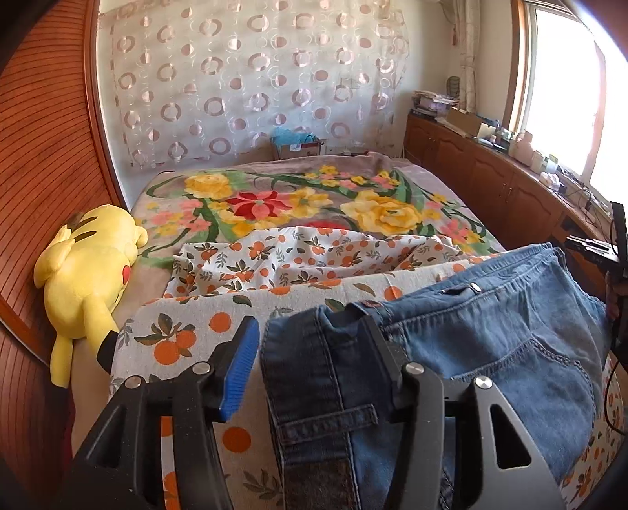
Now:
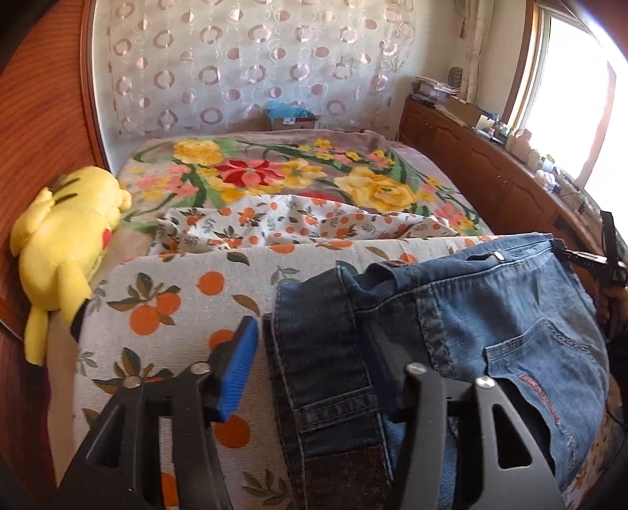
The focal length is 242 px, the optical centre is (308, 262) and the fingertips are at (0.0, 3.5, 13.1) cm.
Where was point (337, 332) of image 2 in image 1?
[313, 365]
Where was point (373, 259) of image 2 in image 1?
[359, 295]
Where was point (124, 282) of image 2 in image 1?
[148, 321]
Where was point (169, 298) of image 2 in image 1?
[186, 335]
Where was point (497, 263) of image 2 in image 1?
[473, 295]
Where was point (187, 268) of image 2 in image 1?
[200, 310]
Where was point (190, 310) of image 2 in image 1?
[204, 345]
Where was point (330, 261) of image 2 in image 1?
[319, 300]
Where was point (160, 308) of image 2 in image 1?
[179, 343]
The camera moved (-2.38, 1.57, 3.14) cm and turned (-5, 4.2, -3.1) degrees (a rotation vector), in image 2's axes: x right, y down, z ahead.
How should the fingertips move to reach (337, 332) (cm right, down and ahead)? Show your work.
In image 1: (313, 365)
Lens distortion: small
Corrected for the turn = (313, 365) rotated by (5, -4.2, 3.1) degrees = (291, 341)
Shift in x = 291 - 337 = -46 px
Pixels from centre = 291 - 308 = -17 px
Depth = (focal length * move right - pixels from centre * move ahead) / shift = (242 * (-2.38) - (-17) * 3.14) / (-46) = (-575.96 - (-53.38)) / (-46) = -522.58 / (-46) = 11.4 cm
Right of the camera = (x - centre x) * depth / focal length = (337 - 308) * 11.4 / 242 = 1.4 cm
Down from the camera = (y - centre y) * depth / focal length = (332 - 262) * 11.4 / 242 = 3.3 cm
From the fingertips = (right, down, depth) - fingertips = (1.4, 3.3, 11.4) - (0.0, 3.5, 13.1) = (1.4, -0.2, -1.7) cm
Would closing now pinch that exact spot? yes
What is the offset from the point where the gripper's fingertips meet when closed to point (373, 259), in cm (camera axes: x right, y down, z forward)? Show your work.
In image 1: (359, 295)
Lens distortion: small
Corrected for the turn = (359, 295) rotated by (5, -4.2, 3.1) degrees = (339, 276)
Shift in x = 339 - 373 = -34 px
Pixels from centre = 339 - 308 = 31 px
Depth = (focal length * move right - pixels from centre * move ahead) / shift = (242 * (-2.38) - 31 * 3.14) / (-34) = (-575.96 - 97.34) / (-34) = -673.3 / (-34) = 19.8 cm
Right of the camera ≈ 5.5 cm
Down from the camera ≈ -0.2 cm
From the fingertips = (right, down, depth) - fingertips = (5.5, -0.2, 19.8) - (0.0, 3.5, 13.1) = (5.5, -3.7, 6.7) cm
Would closing now pinch that exact spot? no
